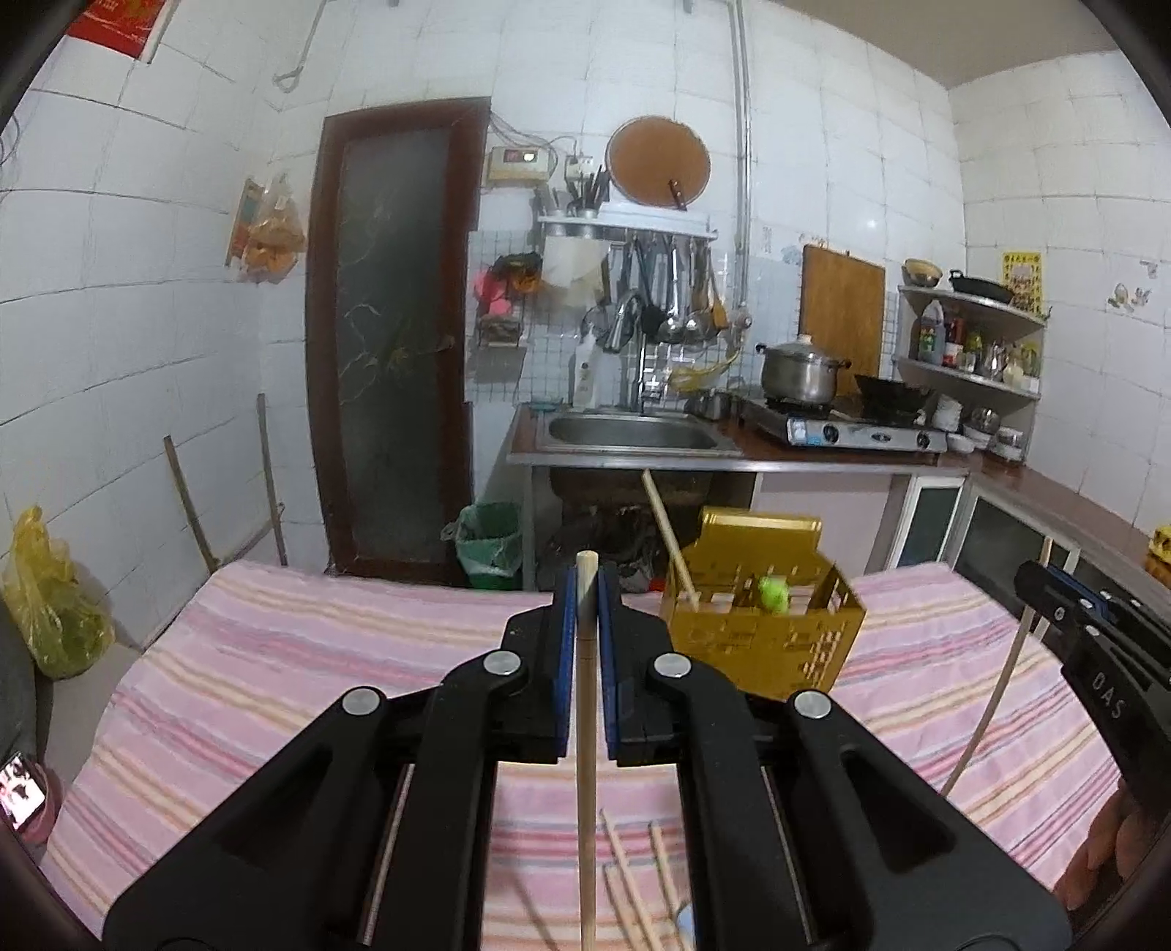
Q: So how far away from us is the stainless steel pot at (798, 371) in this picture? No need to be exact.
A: 120 cm
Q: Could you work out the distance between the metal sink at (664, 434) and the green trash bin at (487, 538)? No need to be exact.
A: 69 cm
